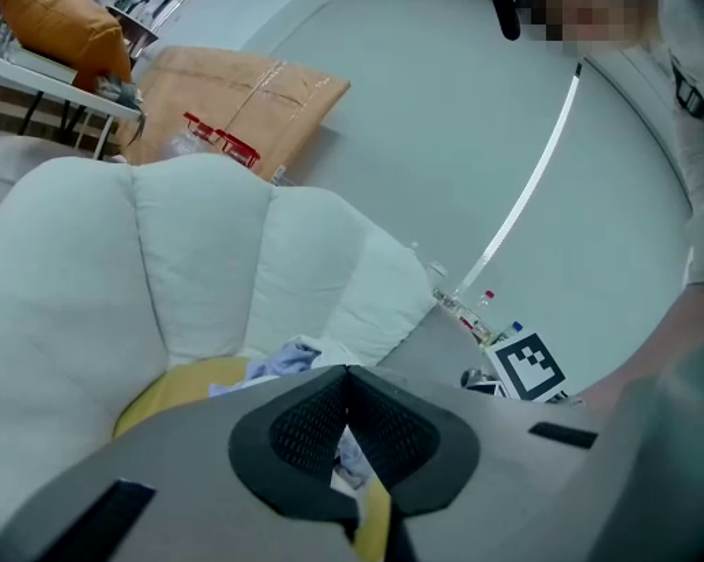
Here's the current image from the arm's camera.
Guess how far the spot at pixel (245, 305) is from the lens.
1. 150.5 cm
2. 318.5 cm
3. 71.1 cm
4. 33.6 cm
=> 4
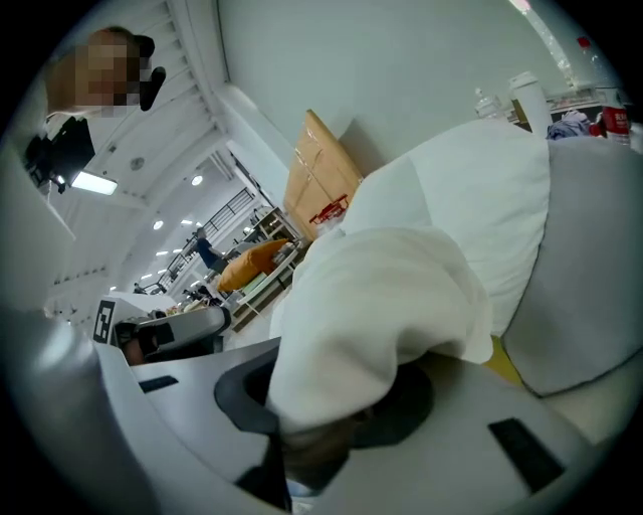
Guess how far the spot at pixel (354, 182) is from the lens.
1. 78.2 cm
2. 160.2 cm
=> 1
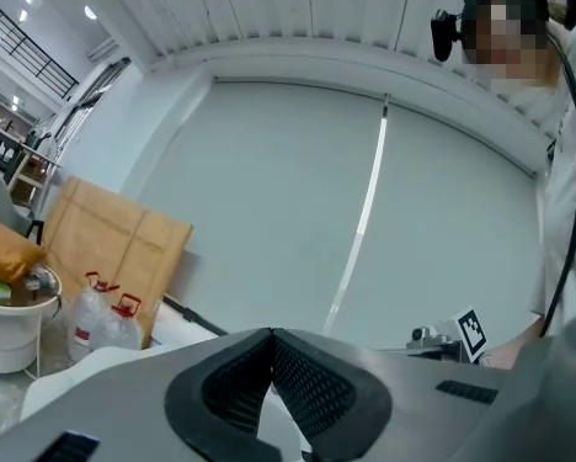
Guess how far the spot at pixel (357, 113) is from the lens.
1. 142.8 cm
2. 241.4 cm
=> 1
